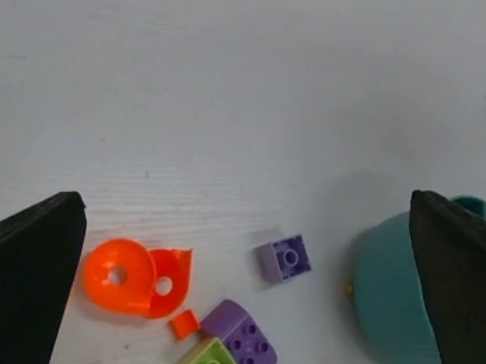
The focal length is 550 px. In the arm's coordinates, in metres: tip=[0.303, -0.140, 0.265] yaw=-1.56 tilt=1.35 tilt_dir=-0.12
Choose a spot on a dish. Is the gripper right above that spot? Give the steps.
Dish: at (394, 290)
Spot straight below the gripper: (52, 310)
Error right in the picture ≈ 0.228 m
Error up in the picture ≈ 0.021 m
Picture right, in the arm's axes = (cos(yaw), sin(yaw)) = (cos(-1.56), sin(-1.56)) = (0.011, -1.000)
Picture up, in the arm's axes = (-sin(yaw), cos(yaw)) = (1.000, 0.011)
Move = error right × picture right + error up × picture up = 0.228 × (0.011, -1.000) + 0.021 × (1.000, 0.011) = (0.024, -0.228) m
New position = tip + move = (0.303, -0.140) + (0.024, -0.228) = (0.327, -0.368) m
Distance to move = √(0.024² + (-0.228)²) = 0.229 m
Lined up (within 0.02 m)? 0.229 ≥ 0.02, so no
